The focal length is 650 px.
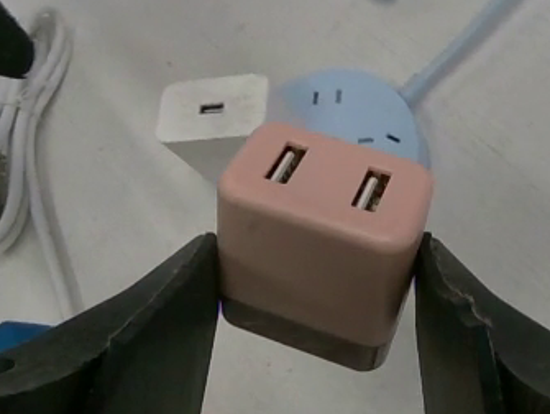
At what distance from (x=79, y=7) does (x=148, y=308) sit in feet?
1.403

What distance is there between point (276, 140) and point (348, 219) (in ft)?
0.084

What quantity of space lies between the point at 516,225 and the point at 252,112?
0.460ft

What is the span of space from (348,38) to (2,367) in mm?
335

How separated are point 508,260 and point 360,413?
0.102 m

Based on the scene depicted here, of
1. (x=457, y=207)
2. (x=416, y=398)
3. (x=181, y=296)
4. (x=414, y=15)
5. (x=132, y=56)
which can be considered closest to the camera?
(x=181, y=296)

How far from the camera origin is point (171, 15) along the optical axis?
442 mm

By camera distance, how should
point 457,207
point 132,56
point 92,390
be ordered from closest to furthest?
point 92,390 < point 457,207 < point 132,56

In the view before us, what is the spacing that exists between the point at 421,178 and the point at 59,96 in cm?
37.7

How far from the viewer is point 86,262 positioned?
0.395 m

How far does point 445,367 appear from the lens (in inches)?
3.97

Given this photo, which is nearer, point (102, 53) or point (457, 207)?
point (457, 207)

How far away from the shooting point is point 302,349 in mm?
143

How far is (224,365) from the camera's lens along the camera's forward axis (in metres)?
0.340

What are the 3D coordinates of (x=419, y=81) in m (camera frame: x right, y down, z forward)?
(0.078, -0.067, 0.337)

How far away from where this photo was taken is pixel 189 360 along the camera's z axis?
117mm

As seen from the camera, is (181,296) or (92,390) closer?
(92,390)

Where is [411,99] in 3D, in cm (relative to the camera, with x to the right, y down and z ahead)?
(7.3, -5.8, 33.8)

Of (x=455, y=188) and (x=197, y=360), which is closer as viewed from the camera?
(x=197, y=360)

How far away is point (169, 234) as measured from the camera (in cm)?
38.1

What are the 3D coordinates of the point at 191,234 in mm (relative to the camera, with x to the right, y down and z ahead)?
(-47, 15, 375)

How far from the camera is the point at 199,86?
300 mm

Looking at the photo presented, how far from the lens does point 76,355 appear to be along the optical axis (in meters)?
0.084
